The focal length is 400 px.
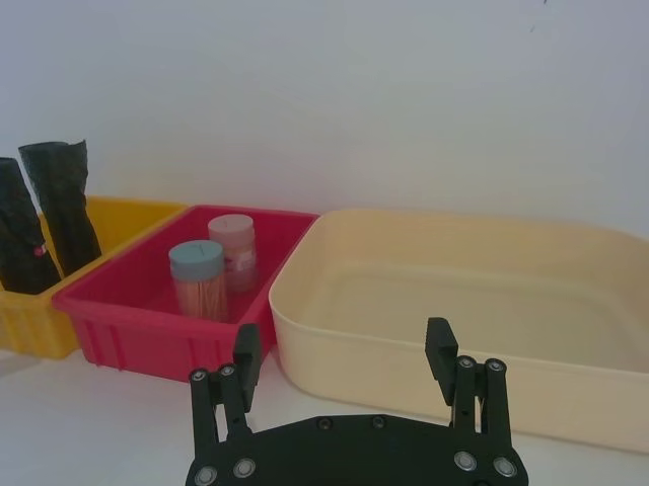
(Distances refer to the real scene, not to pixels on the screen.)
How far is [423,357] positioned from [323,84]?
1.129 feet

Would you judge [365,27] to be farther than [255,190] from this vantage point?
No

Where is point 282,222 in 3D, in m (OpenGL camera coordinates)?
(-0.055, 0.027, -0.502)

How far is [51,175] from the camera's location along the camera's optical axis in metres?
0.414

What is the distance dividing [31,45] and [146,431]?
531 millimetres

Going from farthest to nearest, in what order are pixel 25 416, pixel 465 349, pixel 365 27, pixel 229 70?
pixel 229 70
pixel 365 27
pixel 465 349
pixel 25 416

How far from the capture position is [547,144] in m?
0.442

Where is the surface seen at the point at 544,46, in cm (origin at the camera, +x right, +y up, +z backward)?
(22.5, 20.4, -40.7)

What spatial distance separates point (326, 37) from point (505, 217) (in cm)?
30.0

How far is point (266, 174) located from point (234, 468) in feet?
1.526

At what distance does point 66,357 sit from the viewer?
35.4cm

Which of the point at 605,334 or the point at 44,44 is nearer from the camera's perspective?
the point at 605,334

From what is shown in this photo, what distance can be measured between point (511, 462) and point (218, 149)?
0.508 meters

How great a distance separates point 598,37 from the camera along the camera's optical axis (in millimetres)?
394

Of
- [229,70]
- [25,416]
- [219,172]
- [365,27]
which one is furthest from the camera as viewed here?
[219,172]

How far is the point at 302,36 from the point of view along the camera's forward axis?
1.488 ft

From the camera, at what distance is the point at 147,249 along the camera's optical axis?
427 mm

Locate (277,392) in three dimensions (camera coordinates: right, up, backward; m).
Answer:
(-0.040, -0.123, -0.328)

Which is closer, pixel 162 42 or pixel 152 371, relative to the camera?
pixel 152 371

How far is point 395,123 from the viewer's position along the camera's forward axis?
18.60 inches

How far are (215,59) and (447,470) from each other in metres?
0.507

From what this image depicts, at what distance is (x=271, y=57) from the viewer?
47.0cm

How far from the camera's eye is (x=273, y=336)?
1.170 feet
